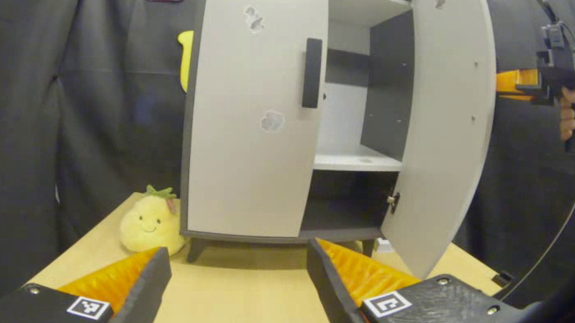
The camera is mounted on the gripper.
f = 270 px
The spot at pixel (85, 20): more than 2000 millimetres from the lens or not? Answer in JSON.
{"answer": false}
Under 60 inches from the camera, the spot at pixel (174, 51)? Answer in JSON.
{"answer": true}
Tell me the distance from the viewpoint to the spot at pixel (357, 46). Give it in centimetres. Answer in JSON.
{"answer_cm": 76.1}
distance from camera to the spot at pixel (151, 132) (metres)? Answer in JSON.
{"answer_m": 0.938}
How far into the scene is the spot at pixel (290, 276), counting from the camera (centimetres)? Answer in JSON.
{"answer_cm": 68.2}
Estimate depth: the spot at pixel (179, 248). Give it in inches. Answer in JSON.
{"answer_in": 26.4}
